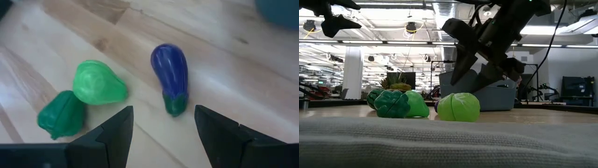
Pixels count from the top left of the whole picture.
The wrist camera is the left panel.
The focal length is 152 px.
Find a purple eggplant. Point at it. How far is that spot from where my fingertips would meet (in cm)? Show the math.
Where the fingertips would meet: at (164, 111), depth ≈ 10.9 cm
Purple eggplant: at (170, 76), depth ≈ 14.2 cm
Ahead = object depth − fingertip depth = 14.2 − 10.9 = 3.3 cm
Right of the fingertips ≈ 0.9 cm
Down from the fingertips ≈ -2.6 cm
Total distance = √(ahead² + right² + down²) = √(3.3² + 0.9² + (-2.6)²) = 4.3 cm
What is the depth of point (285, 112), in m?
0.131
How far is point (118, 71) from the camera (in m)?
0.199
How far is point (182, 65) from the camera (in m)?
0.146
